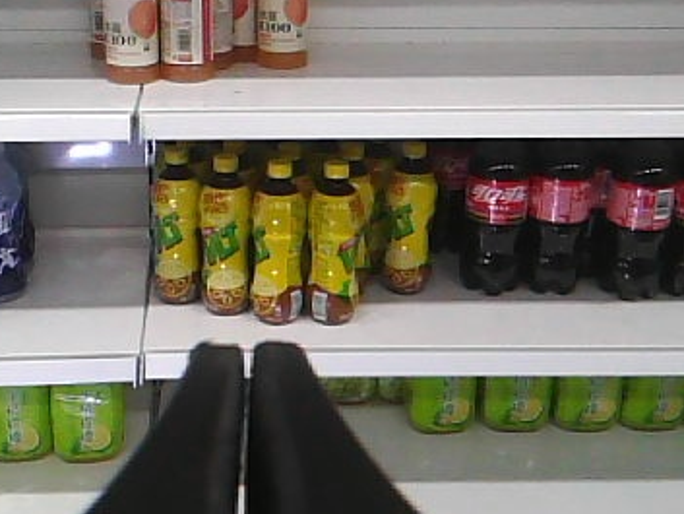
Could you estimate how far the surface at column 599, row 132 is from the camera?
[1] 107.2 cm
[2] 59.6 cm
[1]
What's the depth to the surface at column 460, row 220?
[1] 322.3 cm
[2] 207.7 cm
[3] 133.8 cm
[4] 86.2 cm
[3]
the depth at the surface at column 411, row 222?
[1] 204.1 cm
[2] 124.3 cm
[2]
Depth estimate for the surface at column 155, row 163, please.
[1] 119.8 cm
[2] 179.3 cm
[1]
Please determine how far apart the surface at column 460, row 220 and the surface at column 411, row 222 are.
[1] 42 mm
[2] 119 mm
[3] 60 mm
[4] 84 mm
[2]
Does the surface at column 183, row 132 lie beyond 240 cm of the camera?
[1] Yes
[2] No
[2]
